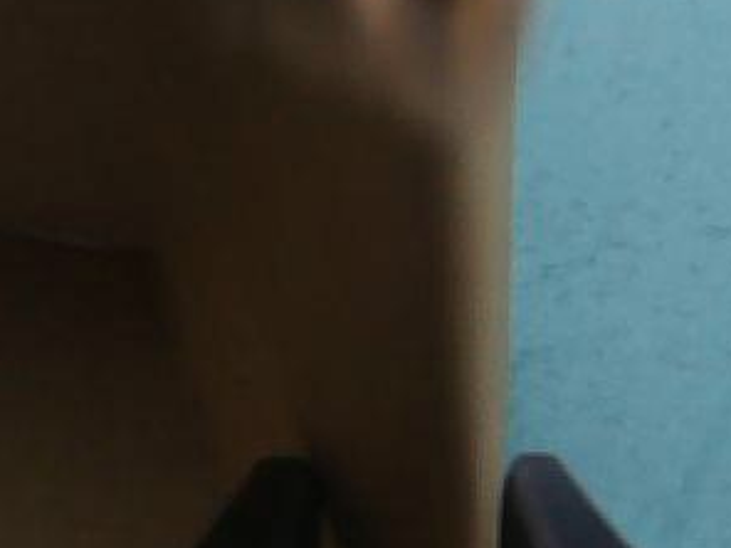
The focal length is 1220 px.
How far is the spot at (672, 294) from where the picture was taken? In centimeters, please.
That's 23.9 centimeters.
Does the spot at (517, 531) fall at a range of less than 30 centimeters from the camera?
Yes.
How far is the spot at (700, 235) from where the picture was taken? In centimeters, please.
About 24.5 centimeters from the camera.
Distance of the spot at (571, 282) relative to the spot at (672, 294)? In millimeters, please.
Estimated: 20 millimeters.
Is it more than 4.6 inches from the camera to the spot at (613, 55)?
Yes.
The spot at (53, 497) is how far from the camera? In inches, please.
Maybe 8.3 inches.
